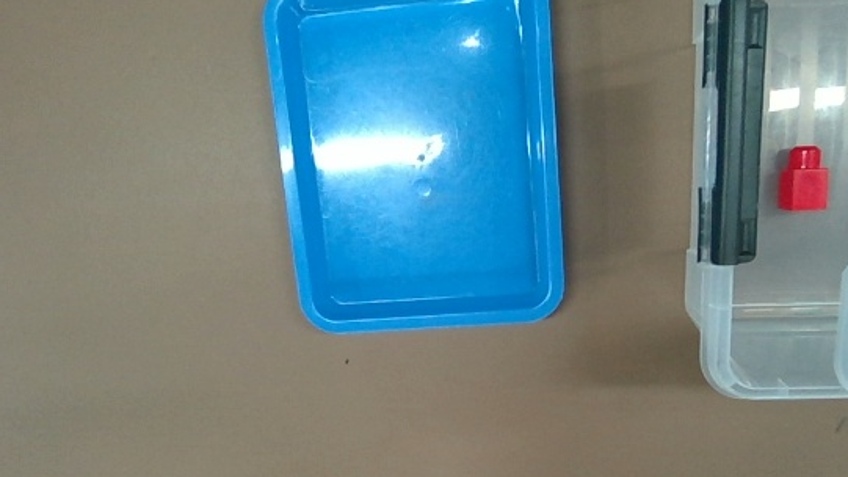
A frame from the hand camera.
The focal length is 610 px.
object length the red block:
5.8 centimetres
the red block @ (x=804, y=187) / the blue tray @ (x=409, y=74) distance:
38.0 centimetres
